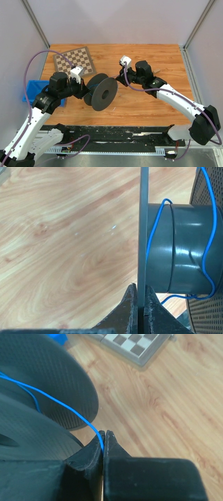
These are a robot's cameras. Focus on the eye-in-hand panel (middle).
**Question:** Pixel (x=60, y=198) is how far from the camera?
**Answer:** About 405 millimeters.

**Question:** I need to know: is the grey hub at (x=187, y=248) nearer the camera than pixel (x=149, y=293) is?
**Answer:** Nope.

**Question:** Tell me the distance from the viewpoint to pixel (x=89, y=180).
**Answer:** About 421 millimeters.

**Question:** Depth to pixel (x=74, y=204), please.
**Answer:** About 407 millimeters.

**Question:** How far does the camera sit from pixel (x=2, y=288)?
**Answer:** About 360 millimeters.

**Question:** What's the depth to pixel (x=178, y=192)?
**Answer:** About 447 millimeters.

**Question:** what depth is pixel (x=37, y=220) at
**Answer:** About 391 millimeters.

